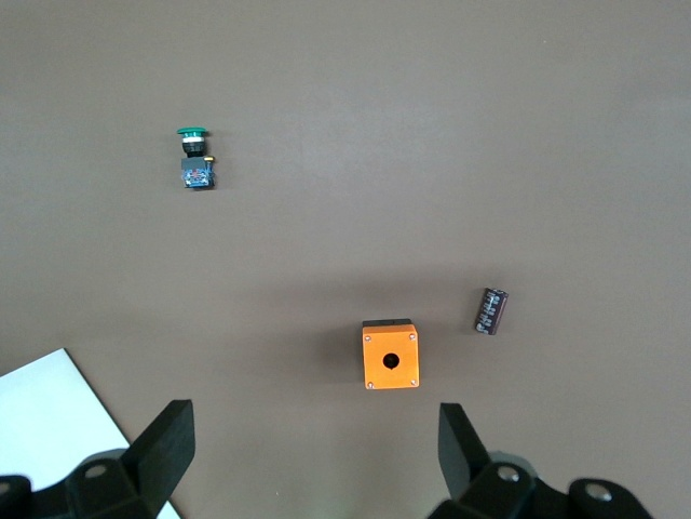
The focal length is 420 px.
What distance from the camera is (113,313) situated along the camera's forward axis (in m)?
0.619

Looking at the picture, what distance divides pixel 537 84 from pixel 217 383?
62.3 cm

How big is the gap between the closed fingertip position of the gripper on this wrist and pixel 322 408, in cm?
50.1

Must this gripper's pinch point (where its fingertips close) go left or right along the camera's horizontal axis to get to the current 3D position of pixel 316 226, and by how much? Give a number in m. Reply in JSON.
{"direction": "left", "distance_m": 0.034}

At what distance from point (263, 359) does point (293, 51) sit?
0.436m

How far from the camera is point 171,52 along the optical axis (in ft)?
1.835

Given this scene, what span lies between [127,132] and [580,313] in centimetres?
69.3

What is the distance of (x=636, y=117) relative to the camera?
559 millimetres

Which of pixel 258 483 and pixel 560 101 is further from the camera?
pixel 258 483

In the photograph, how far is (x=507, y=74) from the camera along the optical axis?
1.819 ft

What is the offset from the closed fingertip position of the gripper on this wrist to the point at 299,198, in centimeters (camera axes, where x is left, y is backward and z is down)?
(5.7, -42.3, -14.8)

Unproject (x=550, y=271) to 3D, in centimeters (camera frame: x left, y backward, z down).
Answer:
(-28.9, -59.5, 1.5)

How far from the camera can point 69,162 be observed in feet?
1.922

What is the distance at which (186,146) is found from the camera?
552 millimetres

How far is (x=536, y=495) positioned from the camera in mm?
100

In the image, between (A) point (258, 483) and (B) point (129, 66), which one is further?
(A) point (258, 483)

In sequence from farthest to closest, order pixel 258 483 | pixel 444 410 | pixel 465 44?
1. pixel 258 483
2. pixel 465 44
3. pixel 444 410

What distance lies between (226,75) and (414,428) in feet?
1.898

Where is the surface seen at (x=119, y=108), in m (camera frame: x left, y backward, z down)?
(0.316, -0.573, -0.211)

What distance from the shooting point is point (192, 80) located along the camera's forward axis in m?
0.565

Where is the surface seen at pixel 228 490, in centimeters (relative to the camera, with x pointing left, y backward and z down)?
(19.1, -66.2, 36.6)

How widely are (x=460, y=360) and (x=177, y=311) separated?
42.6 centimetres

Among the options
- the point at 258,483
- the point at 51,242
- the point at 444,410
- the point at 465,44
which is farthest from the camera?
the point at 258,483

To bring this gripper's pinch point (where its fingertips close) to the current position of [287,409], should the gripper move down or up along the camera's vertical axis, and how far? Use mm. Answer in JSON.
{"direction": "down", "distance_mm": 166}

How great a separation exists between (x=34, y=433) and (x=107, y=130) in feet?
1.329

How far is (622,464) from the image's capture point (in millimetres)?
640
